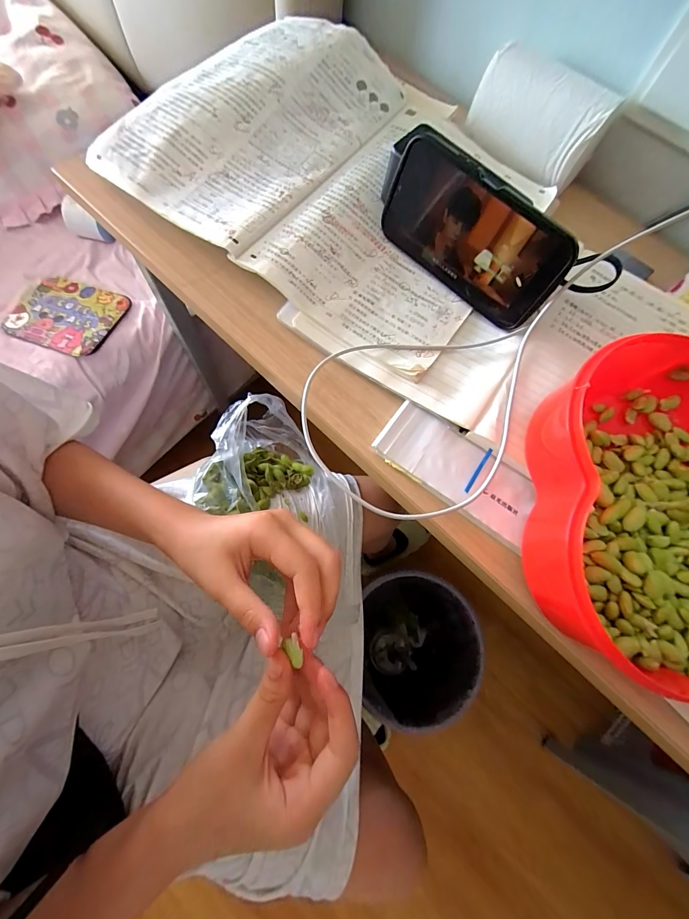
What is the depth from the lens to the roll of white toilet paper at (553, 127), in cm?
37.0
